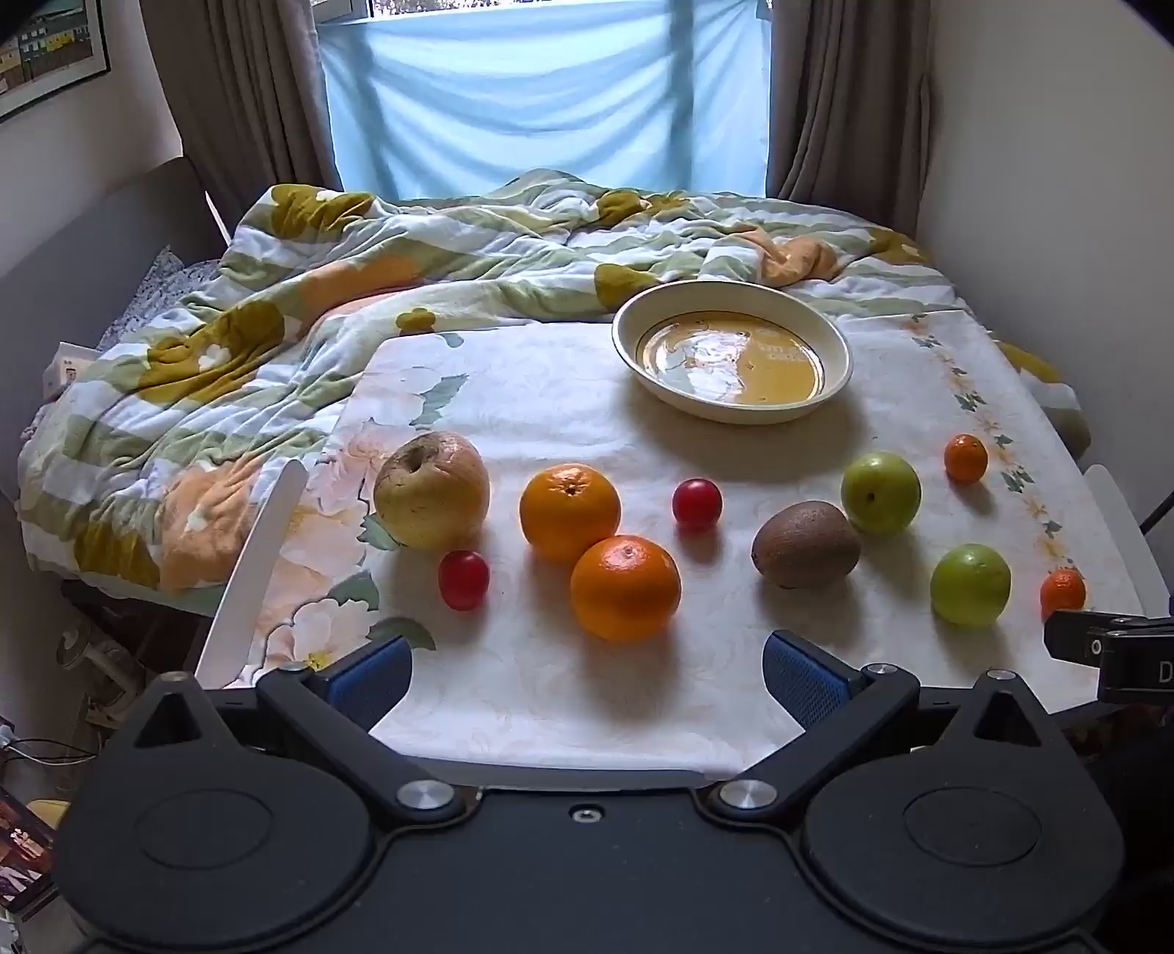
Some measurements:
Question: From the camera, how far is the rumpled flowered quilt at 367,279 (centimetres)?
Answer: ~89.3 centimetres

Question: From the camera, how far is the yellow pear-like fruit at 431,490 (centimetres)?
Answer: ~29.3 centimetres

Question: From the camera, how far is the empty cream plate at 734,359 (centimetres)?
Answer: ~44.1 centimetres

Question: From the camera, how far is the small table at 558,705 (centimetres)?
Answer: ~26.8 centimetres

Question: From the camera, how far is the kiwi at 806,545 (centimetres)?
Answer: ~28.1 centimetres

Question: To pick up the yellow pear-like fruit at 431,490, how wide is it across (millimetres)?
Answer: ~69 millimetres

